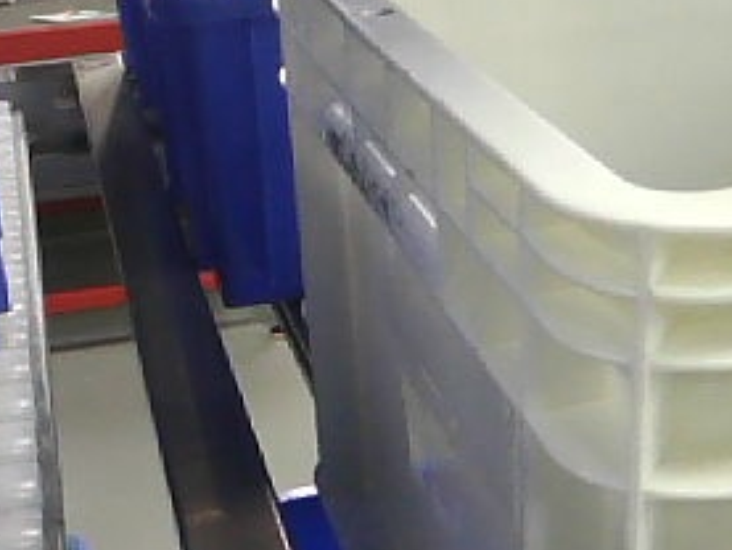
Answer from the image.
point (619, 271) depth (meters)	0.209
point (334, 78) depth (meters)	0.363
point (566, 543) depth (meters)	0.249
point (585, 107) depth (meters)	0.491
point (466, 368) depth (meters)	0.290
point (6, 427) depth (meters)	0.605
